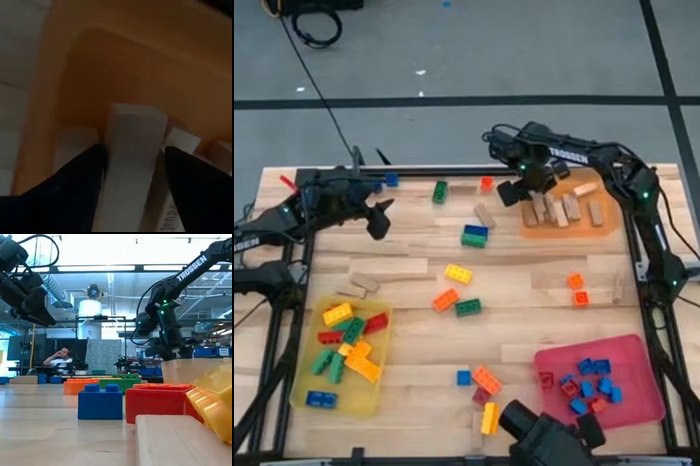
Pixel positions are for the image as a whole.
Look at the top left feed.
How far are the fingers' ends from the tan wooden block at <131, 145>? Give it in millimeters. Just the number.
11

